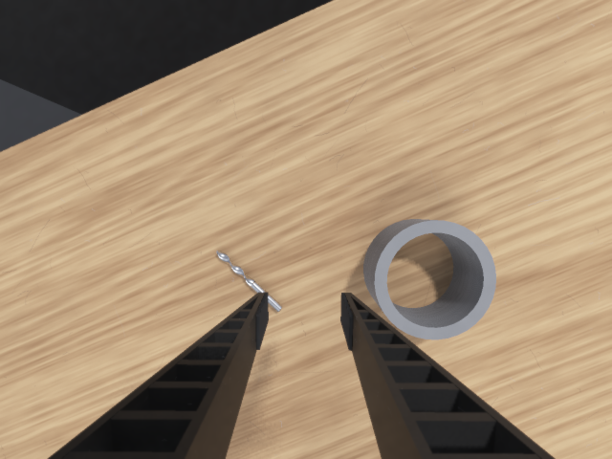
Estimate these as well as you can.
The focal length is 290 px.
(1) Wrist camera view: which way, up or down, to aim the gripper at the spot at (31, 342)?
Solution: down
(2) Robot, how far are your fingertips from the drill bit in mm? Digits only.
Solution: 138
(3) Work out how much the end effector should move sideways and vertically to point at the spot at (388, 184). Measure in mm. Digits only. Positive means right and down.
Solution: [79, -67]
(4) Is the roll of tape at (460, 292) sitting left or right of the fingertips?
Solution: right
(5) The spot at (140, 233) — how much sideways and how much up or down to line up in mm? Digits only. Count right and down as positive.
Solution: [-159, -19]
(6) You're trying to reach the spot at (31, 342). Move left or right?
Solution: left
